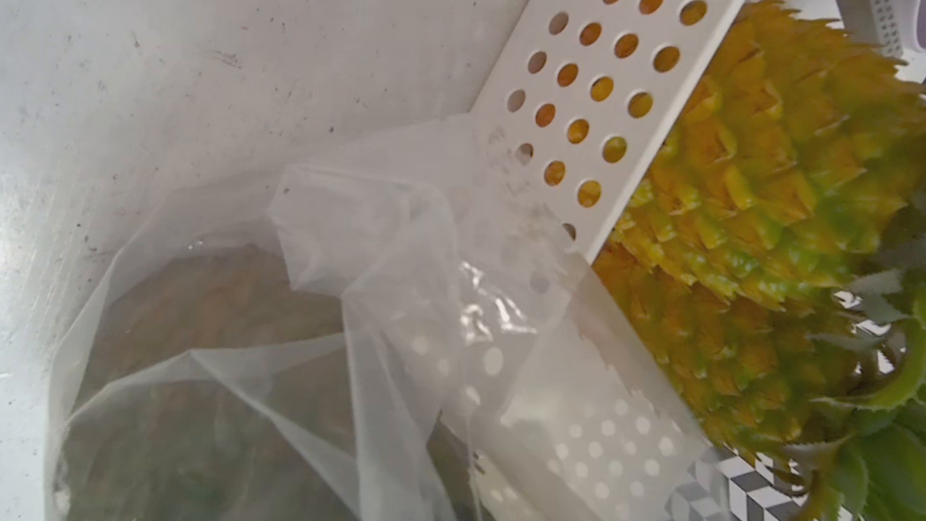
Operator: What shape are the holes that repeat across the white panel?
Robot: Round
Operator: Which side of the fingers is the point @ x=612, y=34 on, and how far over (meters)? A rough figure will do.
Robot: Right by 0.07 meters
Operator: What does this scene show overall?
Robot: A clear plastic bag holding something brownish-green rests on a scuffed, pale surface. Next to it is a white panel with holes in it, and beyond that are yellow pineapples with green leaves. A bit of black, white and grey geometric pattern shows near the bottom right.
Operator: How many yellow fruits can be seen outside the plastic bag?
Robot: Two
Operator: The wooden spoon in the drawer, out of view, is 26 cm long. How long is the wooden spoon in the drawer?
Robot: The wooden spoon is 26 cm long.
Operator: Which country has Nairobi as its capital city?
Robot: Nairobi is the capital of Kenya.
Operator: How far should the fingers shift up or down, in the wrist frame, to be in line with the point @ x=612, y=34 (meters)? A rough figure will do.
Robot: Up by 0.04 meters
